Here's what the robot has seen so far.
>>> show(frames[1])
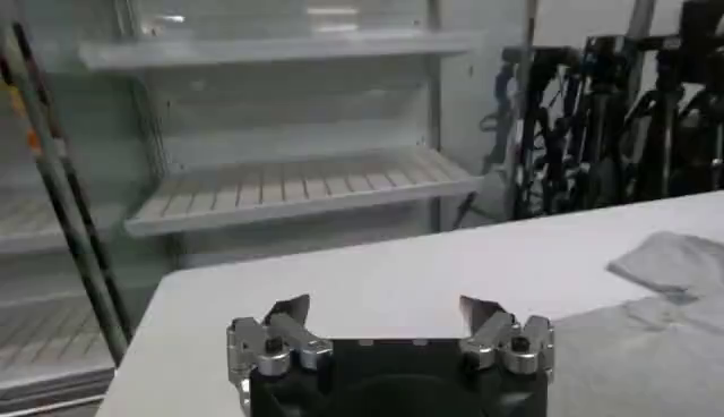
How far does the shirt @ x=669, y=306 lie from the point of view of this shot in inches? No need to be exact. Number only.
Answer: 17
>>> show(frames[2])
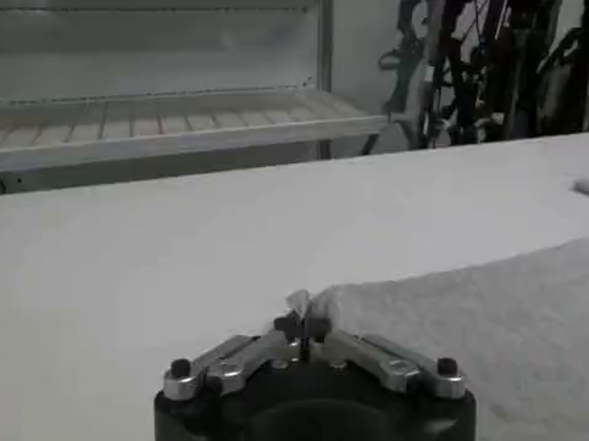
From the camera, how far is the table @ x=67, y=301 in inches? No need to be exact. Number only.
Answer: 10
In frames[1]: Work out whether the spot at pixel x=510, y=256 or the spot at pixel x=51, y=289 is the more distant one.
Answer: spot at pixel x=51, y=289
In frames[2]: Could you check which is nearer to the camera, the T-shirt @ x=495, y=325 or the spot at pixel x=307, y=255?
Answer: T-shirt @ x=495, y=325
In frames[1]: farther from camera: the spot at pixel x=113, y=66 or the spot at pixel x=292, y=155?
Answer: spot at pixel x=292, y=155
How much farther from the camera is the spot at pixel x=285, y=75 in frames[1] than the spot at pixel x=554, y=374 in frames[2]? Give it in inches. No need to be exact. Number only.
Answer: 38
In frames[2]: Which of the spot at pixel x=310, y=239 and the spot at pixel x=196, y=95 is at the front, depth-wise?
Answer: spot at pixel x=310, y=239
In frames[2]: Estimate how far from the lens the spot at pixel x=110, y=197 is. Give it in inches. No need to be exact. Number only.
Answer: 15
